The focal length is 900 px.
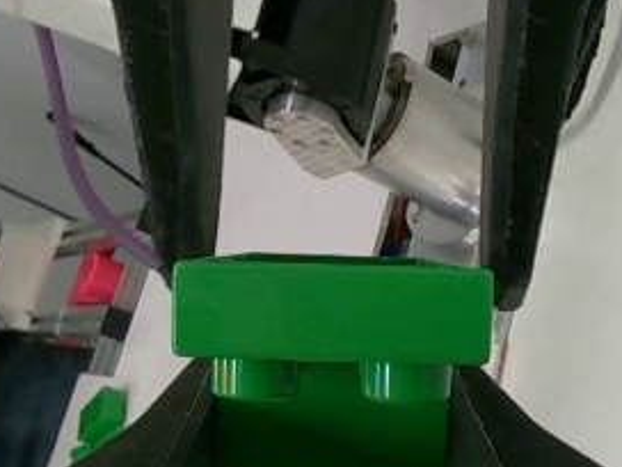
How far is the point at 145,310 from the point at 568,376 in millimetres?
523

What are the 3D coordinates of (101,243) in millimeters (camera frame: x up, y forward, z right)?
(-11, 998, -229)

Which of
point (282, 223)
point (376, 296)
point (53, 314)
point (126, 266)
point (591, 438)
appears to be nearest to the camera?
point (376, 296)

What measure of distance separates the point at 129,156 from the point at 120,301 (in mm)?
1039

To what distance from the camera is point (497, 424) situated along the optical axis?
0.351 feet

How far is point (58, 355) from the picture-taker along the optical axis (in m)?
1.104

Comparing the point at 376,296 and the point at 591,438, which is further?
the point at 591,438

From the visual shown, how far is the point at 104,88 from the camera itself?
66.76 inches

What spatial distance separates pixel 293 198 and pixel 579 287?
311 millimetres

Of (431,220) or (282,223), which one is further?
(282,223)

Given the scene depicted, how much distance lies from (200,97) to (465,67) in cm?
42.6

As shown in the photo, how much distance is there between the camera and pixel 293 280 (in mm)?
116

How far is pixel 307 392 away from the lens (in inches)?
4.88

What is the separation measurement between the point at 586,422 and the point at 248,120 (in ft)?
0.682

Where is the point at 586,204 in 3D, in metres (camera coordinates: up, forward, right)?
(0.014, 0.429, 0.133)

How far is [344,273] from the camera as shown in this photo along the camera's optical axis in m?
0.116

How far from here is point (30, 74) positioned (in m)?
1.765

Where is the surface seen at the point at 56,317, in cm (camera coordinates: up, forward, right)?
(-9.3, 101.6, -28.4)

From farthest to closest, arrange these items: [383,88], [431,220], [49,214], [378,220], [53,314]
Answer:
[49,214]
[53,314]
[378,220]
[431,220]
[383,88]

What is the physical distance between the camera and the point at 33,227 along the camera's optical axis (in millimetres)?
1129

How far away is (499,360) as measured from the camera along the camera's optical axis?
43.6 centimetres

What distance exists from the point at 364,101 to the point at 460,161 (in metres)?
0.080

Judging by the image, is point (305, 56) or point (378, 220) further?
point (378, 220)
